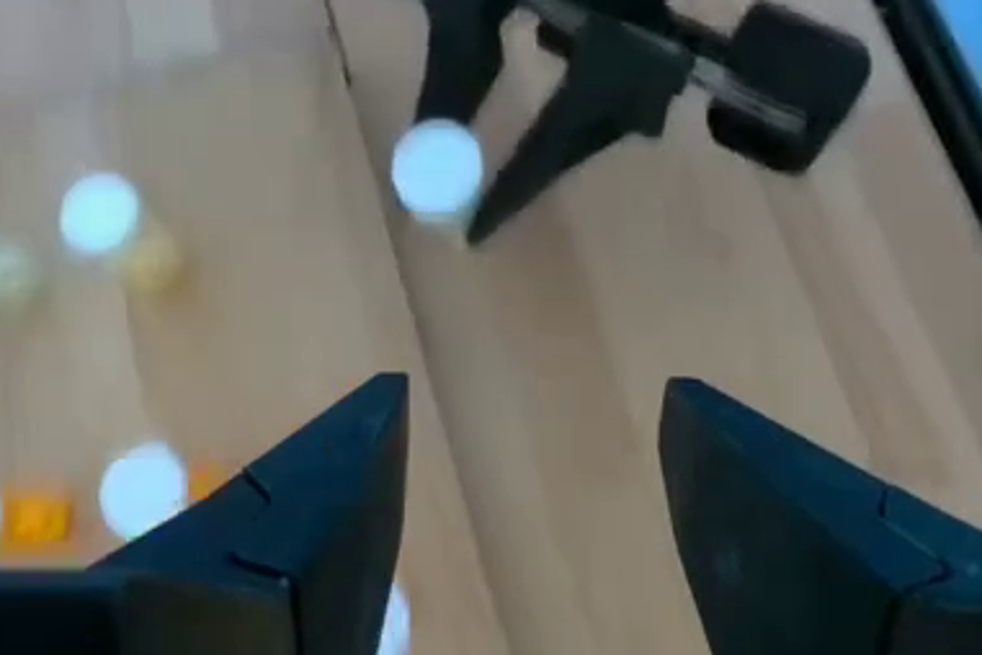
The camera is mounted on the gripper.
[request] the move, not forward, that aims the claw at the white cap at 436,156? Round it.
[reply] 2 cm left and 0 cm up
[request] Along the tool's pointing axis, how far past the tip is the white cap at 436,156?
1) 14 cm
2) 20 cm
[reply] 1
